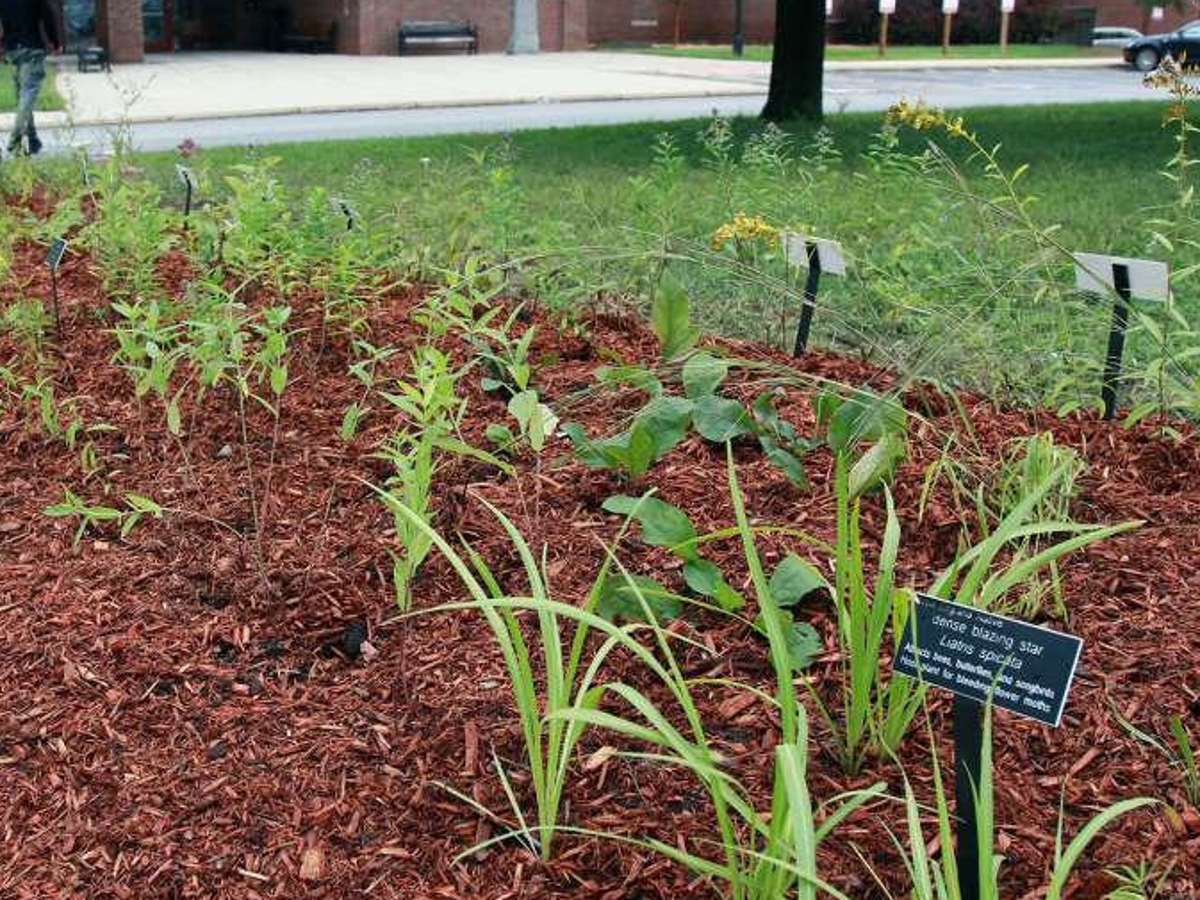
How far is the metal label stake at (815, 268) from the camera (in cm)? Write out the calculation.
Edge pixels: (794, 232), (803, 355)
True span ~ 36.6 cm
Apparent span = sqrt((803 - 794)**2 + (355 - 232)**2) = 123 px
Focal length ~ 1410 px
Depth = focal length * true span / apparent span = 1410 * 36.6 / 123 = 419.6 cm
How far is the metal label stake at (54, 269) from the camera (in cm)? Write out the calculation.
Edge pixels: (62, 237), (57, 330)
True span ~ 33.6 cm
Apparent span = sqrt((62 - 57)**2 + (330 - 237)**2) = 93 px
Depth = focal length * true span / apparent span = 1410 * 33.6 / 93 = 509.4 cm
